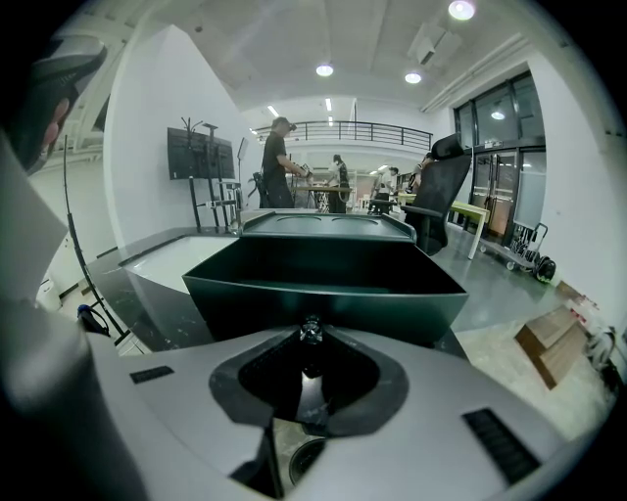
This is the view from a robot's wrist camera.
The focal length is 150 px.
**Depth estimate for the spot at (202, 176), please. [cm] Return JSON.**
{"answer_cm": 158.9}

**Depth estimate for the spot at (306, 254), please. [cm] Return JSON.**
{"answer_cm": 20.5}

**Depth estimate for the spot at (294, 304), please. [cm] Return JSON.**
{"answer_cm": 11.3}

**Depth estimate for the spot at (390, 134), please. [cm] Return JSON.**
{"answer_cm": 379.5}

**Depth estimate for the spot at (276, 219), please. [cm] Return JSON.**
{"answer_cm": 24.1}

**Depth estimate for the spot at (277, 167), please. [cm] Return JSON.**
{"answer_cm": 130.4}

